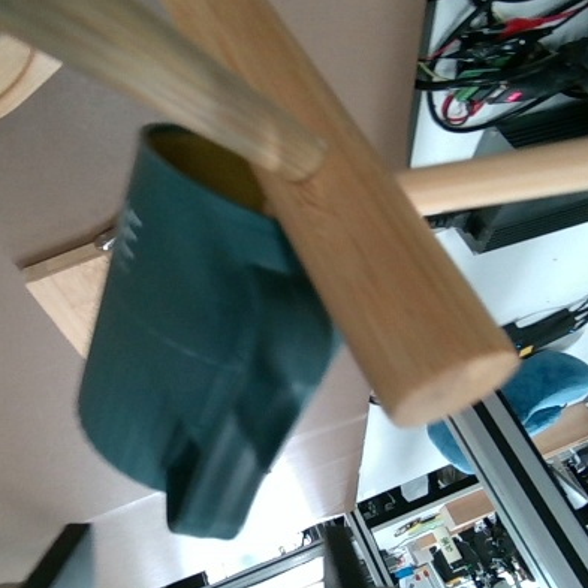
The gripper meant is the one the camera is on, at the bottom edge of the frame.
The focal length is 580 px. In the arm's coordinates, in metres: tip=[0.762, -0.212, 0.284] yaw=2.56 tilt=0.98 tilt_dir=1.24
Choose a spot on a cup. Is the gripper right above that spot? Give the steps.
Cup: at (202, 364)
Spot straight below the gripper: (25, 47)
Offset right in the image ≈ 0.015 m
Offset up in the image ≈ 0.058 m (measured in the arm's xy plane; from this camera angle, the point appears below the landing spot)
Image right, in the arm's axes = (cos(yaw), sin(yaw)) = (cos(2.56), sin(2.56)) = (-0.836, 0.549)
Image up, in the arm's axes = (-sin(yaw), cos(yaw)) = (-0.549, -0.836)
Move = offset right * image right + offset up * image up = 0.015 * (-0.836, 0.549) + 0.058 * (-0.549, -0.836) = (-0.044, -0.040) m
Target = tip + move = (0.762, -0.212) + (-0.044, -0.040) = (0.718, -0.252) m
Distance to move = sqrt((-0.044)^2 + (-0.040)^2) = 0.059 m
Lined up (within 0.02 m)? 0.059 >= 0.02, so no
